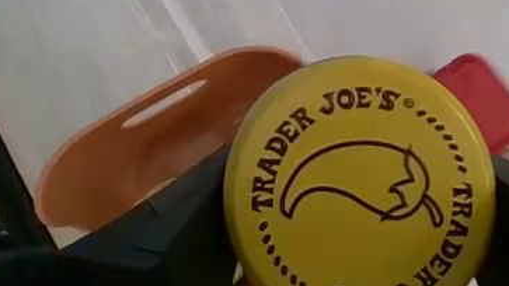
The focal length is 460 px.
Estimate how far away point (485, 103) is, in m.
0.22
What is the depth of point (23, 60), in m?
0.30
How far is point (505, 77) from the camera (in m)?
0.30
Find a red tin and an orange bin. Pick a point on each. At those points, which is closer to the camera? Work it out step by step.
Red tin: pixel (484, 98), depth ≈ 21.7 cm
Orange bin: pixel (154, 132), depth ≈ 25.9 cm
Compare the depths: 21.7 < 25.9
Closer to the camera: red tin
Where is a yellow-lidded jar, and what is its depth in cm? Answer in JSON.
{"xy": [359, 196], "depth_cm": 8.1}
